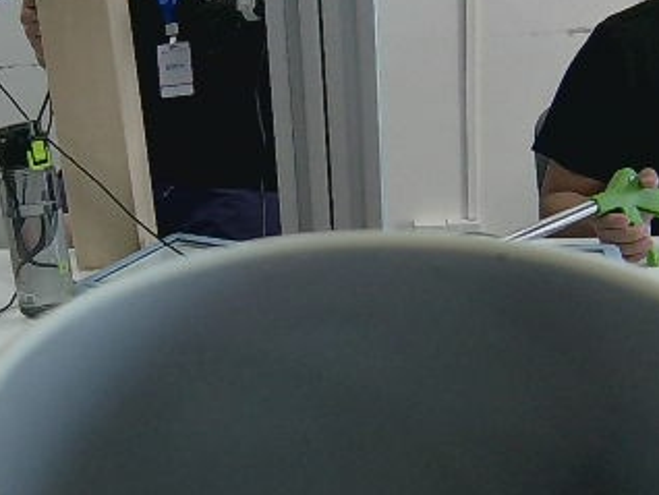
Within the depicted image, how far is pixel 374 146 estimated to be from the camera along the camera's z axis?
552 mm

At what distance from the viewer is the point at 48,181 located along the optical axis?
1092mm

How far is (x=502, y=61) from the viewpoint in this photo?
2409 mm

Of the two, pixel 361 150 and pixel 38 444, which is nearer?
pixel 38 444

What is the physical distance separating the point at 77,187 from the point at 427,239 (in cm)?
118.3

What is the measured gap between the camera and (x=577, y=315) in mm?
115

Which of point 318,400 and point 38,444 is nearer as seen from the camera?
point 38,444

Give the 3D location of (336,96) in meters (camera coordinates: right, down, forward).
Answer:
(0.004, -0.085, 0.544)

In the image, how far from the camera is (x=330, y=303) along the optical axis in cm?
12.0

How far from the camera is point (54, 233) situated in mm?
1110

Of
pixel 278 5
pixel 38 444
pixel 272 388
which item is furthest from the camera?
pixel 278 5

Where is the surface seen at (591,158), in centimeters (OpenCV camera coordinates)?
(38.2, -13.0, 143.9)

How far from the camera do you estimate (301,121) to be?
55.1 centimetres

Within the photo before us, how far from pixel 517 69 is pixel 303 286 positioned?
238.2 centimetres

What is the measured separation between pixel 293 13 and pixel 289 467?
434 millimetres

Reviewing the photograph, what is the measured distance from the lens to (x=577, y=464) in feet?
0.388

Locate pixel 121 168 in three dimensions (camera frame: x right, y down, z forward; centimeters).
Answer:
(-27.3, -10.3, 124.1)

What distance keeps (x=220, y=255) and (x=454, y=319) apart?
30 mm

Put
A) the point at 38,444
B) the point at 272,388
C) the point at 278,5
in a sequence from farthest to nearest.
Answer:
the point at 278,5
the point at 272,388
the point at 38,444

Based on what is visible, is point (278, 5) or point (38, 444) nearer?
point (38, 444)

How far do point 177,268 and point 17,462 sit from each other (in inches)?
1.22

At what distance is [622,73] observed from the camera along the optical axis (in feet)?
4.607

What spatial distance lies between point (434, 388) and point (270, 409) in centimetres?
2.1
